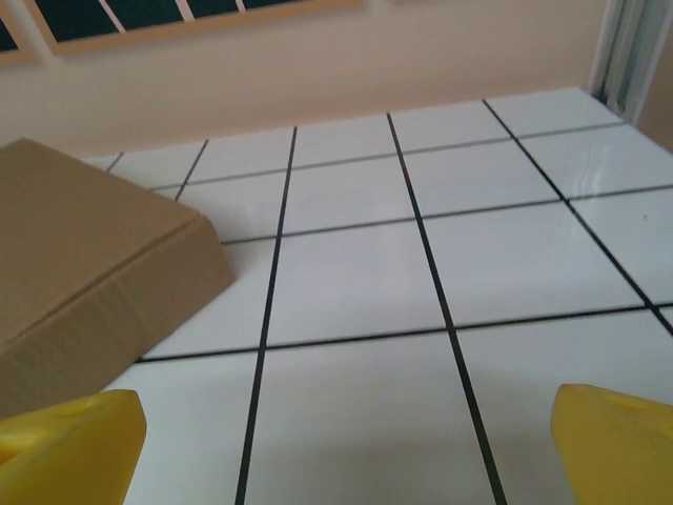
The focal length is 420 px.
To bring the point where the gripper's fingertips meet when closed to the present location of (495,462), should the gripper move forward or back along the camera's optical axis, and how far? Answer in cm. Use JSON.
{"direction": "forward", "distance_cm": 6.8}

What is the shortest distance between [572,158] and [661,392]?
20.7 centimetres

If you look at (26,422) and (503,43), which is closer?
(26,422)

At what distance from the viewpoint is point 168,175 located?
40.5 centimetres

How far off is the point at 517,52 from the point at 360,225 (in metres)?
0.294

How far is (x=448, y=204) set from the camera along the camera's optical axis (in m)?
0.300

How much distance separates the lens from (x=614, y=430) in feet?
0.238

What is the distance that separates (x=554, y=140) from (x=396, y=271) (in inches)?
8.07

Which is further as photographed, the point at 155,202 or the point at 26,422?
the point at 155,202

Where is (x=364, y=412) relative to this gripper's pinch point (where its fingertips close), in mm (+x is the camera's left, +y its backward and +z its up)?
(-11, -93, -35)

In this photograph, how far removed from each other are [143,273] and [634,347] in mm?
242

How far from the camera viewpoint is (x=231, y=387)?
0.207 meters

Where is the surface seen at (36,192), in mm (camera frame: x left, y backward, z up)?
(210, -288, 45)

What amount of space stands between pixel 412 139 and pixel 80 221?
0.914ft

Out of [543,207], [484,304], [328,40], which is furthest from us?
[328,40]

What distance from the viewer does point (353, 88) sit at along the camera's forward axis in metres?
0.457

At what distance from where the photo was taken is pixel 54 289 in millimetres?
199

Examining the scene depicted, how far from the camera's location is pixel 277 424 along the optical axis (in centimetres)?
18.7

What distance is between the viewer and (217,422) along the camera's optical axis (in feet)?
0.633

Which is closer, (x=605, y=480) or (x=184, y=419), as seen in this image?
(x=605, y=480)

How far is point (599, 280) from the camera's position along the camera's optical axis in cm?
22.4

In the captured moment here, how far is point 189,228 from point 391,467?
0.517 feet

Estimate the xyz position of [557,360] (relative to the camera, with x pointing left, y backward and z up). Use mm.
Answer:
(-103, -191, -48)

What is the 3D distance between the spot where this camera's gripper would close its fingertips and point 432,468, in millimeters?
93

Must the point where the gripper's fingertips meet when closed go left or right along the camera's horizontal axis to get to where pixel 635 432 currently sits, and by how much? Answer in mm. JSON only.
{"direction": "right", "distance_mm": 47}

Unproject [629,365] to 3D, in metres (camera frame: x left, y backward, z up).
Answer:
(-0.131, -0.183, -0.048)

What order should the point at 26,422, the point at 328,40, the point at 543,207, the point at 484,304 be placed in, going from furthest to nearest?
the point at 328,40
the point at 543,207
the point at 484,304
the point at 26,422
